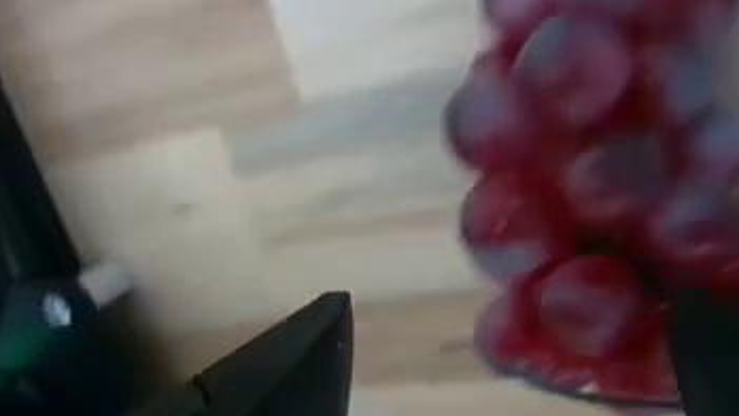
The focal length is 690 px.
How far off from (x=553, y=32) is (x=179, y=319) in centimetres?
16.7

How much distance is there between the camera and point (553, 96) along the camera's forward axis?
0.393ft

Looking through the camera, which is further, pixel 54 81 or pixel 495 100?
pixel 54 81

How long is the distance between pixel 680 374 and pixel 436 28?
0.100 meters

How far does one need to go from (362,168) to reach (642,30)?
0.291 feet

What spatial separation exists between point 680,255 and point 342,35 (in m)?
0.099

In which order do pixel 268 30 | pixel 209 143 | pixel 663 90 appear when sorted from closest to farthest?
pixel 663 90
pixel 268 30
pixel 209 143

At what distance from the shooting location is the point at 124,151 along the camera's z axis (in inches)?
8.73

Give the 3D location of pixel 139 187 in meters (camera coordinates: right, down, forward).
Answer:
(-0.071, -0.006, 0.224)

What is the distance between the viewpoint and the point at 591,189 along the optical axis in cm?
12.1

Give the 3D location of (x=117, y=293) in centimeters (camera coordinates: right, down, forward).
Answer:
(-8.3, 2.9, 24.1)

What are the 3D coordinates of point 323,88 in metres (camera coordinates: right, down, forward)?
(-0.012, -0.032, 0.183)

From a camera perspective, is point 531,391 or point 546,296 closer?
point 546,296

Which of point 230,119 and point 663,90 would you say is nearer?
point 663,90

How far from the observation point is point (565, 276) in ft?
0.409

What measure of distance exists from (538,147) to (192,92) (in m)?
0.115

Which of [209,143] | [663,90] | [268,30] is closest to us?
[663,90]

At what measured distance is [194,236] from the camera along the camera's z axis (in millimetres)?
222

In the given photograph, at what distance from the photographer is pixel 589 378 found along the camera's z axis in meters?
0.130

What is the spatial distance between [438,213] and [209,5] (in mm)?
83

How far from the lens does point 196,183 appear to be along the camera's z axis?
0.214m

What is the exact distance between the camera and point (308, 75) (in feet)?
0.604

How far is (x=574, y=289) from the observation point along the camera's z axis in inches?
4.87
